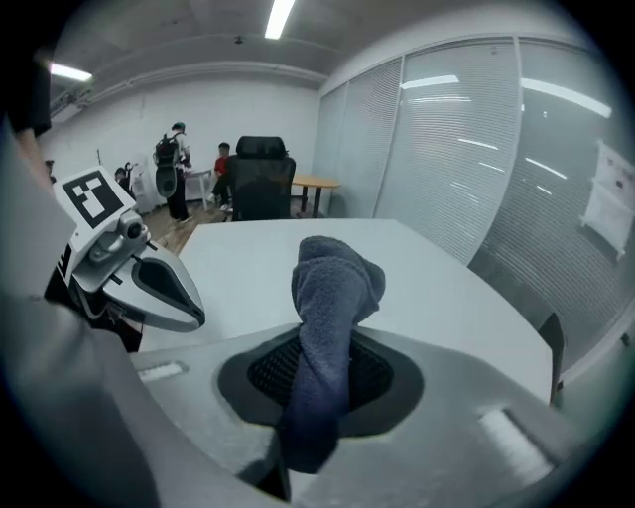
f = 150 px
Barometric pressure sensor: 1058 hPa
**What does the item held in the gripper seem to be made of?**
Soft, towel-like fabric

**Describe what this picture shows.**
A wide-angle view from a gripper holding a piece of fabric over a table in an office-like room, with another gripper on the left and a few people in the background.

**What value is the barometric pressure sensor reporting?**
1058 hPa

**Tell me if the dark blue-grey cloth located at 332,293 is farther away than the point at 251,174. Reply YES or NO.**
NO

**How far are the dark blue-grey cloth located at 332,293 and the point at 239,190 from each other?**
1.179 metres

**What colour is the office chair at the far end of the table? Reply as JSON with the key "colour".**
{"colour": "black"}

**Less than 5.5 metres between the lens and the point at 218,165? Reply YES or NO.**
YES

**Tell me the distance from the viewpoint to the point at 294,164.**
1.097 metres

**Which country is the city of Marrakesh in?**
Marrakesh is in Morocco.

